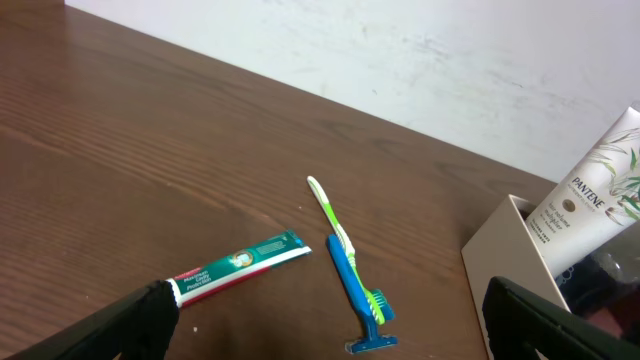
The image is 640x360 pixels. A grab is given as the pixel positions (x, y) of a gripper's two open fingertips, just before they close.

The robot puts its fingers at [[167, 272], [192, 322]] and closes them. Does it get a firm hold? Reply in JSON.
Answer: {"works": false, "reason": "off_balance"}

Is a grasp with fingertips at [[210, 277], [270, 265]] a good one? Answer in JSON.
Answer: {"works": false, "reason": "too_narrow"}

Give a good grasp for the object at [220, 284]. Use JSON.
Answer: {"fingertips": [[235, 247], [262, 288]]}

